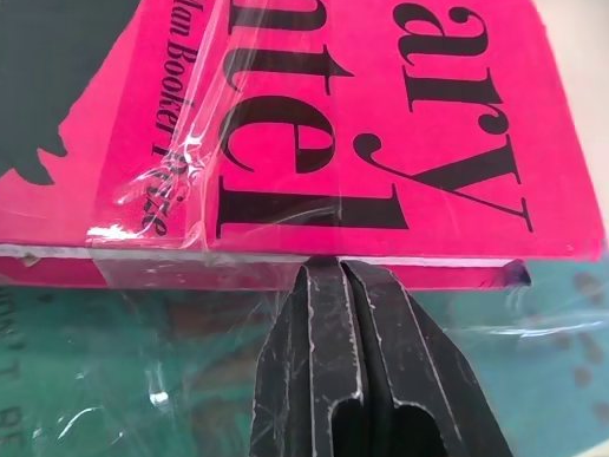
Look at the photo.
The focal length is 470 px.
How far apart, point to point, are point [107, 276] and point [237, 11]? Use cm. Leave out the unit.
7.2
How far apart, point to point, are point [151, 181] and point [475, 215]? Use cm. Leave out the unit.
7.2
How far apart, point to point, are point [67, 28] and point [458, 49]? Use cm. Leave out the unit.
9.7
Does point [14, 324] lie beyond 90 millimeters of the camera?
Yep.
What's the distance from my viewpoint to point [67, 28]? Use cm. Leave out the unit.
10.7
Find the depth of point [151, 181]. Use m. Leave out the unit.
0.098
